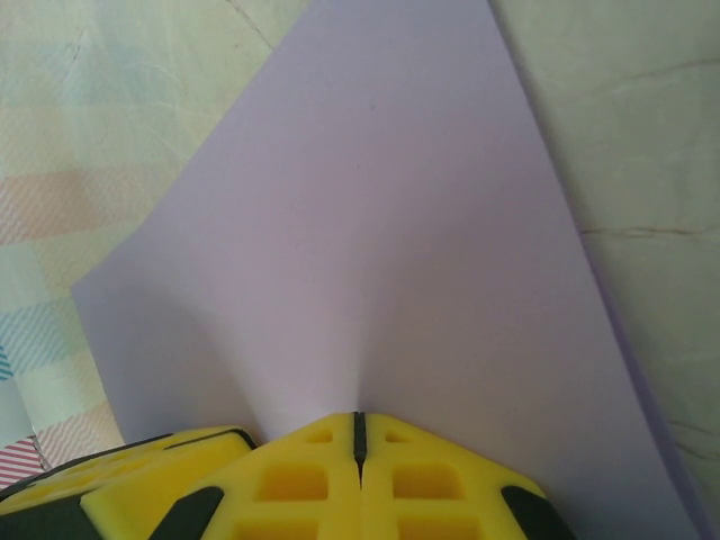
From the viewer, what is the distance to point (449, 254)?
6.9 cm

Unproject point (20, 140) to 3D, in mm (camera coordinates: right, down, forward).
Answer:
(-166, -65, 217)

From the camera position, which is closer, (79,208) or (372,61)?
(372,61)

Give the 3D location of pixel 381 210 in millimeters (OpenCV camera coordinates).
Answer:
(5, -10, 75)

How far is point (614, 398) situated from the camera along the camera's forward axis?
2.26 inches

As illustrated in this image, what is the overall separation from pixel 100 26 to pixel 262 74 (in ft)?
0.248

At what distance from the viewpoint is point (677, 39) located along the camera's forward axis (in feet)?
0.143

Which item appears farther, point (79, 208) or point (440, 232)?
point (79, 208)

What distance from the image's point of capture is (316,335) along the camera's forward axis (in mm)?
97

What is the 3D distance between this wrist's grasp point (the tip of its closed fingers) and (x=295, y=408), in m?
0.025

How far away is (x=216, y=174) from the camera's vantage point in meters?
0.107

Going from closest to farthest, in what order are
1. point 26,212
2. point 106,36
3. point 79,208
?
point 106,36
point 79,208
point 26,212

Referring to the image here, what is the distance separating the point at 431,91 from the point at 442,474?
0.058 metres

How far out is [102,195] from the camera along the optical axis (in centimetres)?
16.2

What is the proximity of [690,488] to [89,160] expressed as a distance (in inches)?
7.42

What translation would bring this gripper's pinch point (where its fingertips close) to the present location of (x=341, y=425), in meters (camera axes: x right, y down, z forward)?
(-0.004, -0.006, -0.010)

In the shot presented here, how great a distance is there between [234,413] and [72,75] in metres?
0.127

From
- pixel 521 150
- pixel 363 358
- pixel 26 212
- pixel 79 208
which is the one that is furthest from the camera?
pixel 26 212

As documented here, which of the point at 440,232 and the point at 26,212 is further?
the point at 26,212

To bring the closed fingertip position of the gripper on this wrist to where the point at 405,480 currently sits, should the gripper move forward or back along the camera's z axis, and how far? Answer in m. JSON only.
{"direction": "back", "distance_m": 0.022}

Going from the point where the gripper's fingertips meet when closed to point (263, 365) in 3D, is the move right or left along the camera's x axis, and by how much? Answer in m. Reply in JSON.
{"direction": "left", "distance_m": 0.026}

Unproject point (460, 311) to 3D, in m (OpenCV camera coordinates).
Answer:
(0.017, 0.006, 0.070)

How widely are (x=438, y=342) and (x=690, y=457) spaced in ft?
0.118

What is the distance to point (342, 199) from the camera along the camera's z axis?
0.264 feet

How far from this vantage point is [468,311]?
0.226 ft

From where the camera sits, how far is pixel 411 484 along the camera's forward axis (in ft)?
0.234

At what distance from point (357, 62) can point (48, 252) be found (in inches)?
9.58
